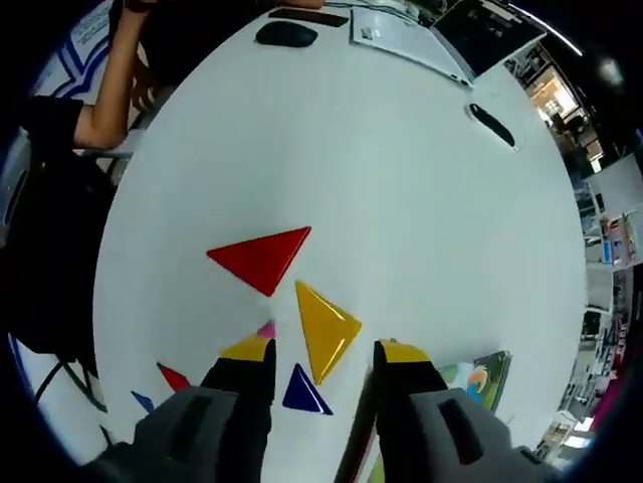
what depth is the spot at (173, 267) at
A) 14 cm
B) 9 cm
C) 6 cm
A)
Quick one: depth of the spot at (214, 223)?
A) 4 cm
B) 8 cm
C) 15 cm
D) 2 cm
C)
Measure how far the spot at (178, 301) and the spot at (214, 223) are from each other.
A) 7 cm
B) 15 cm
A)
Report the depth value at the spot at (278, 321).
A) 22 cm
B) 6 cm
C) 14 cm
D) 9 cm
C)
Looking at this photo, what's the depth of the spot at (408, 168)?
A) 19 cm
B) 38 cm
A)
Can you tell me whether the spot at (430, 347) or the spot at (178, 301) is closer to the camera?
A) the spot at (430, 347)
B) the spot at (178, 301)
B)
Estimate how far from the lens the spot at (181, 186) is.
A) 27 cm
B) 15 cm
B)
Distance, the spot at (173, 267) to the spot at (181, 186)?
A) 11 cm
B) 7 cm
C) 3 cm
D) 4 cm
B)
